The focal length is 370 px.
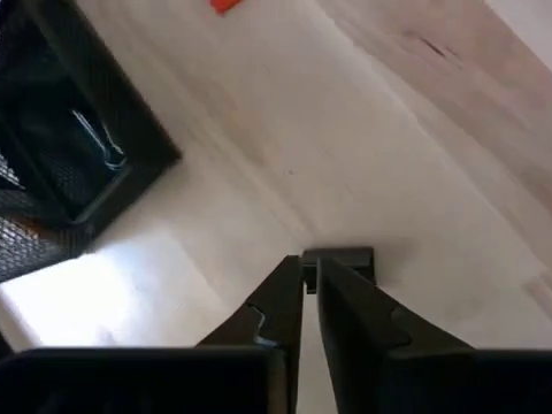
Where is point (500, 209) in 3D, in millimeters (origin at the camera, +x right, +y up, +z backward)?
(80, -1, -130)

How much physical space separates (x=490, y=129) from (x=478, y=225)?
1.35 inches

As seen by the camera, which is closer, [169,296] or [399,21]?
[399,21]

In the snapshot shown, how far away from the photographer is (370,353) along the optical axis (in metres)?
0.06

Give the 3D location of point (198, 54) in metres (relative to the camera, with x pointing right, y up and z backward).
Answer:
(-0.035, 0.069, -0.168)

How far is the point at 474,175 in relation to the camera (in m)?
0.13

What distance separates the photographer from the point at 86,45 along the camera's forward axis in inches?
7.44

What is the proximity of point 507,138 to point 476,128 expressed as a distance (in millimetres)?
11

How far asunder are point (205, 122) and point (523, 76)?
4.95 inches

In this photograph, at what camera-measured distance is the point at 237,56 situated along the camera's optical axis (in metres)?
0.16

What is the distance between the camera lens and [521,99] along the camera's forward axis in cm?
12.3

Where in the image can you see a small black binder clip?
[339,259]

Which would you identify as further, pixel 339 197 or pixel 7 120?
pixel 7 120

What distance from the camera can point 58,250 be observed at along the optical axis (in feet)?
0.66

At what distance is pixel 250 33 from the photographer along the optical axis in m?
0.16

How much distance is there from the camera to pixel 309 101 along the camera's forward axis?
0.15 meters

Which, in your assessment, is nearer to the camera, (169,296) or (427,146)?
(427,146)

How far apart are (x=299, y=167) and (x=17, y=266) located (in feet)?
0.48
